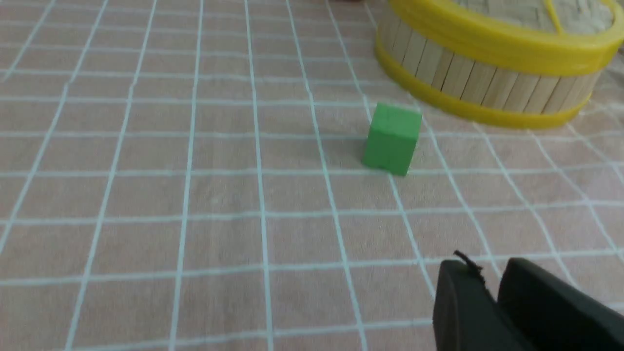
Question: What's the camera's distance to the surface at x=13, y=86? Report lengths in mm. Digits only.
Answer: 342

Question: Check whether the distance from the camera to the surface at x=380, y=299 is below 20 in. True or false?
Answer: True.

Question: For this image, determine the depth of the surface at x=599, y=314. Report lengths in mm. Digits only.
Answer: 91

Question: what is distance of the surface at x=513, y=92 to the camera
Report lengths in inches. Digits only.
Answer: 14.7

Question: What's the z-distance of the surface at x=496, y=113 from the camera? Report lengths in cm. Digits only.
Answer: 38.5

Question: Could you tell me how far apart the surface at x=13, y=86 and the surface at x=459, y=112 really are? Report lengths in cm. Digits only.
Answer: 36.6

